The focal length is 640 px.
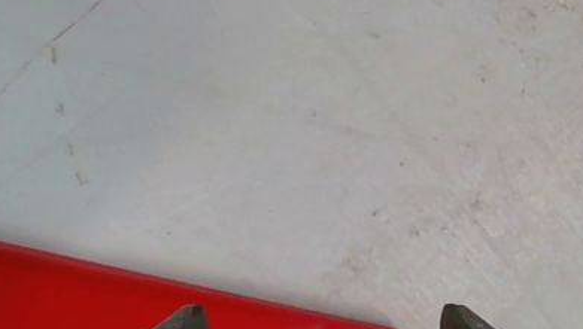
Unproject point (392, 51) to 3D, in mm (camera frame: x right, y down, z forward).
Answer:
(43, -47, 272)

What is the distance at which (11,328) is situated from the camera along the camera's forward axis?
0.805ft

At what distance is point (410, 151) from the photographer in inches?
10.80

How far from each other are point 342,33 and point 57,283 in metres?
0.150

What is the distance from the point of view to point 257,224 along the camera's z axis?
0.263m

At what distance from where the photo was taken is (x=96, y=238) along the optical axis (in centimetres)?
25.2

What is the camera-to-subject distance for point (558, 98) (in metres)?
0.287

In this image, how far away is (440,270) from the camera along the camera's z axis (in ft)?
0.913

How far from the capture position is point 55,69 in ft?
0.816

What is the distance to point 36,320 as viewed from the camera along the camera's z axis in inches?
9.74

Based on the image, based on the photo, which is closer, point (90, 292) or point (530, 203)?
point (90, 292)

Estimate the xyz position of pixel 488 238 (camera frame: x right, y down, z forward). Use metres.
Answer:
(0.089, 0.034, 0.282)

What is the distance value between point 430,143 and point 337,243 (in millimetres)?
59

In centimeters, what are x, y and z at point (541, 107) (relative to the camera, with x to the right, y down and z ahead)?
(11.3, -2.5, 28.5)

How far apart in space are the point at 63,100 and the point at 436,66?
5.91 inches

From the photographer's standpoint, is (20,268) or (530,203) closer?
(20,268)

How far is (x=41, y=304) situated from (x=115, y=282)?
29 mm

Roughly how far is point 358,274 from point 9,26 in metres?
0.165

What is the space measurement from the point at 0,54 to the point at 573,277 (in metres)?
0.260

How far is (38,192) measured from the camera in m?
0.248
